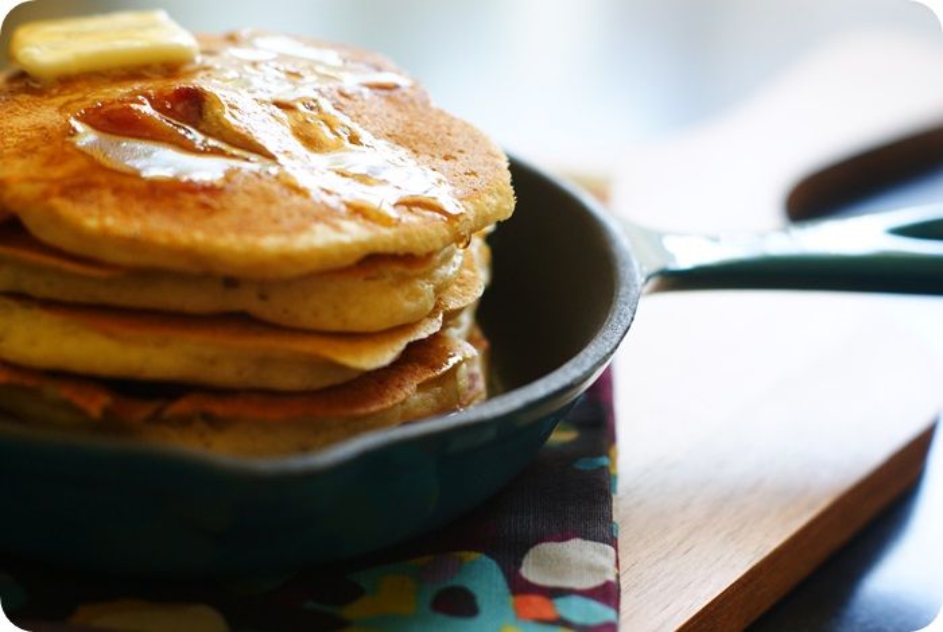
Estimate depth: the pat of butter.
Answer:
370 millimetres.
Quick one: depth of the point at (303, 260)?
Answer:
306 millimetres.
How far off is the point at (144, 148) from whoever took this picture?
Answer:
327 millimetres.
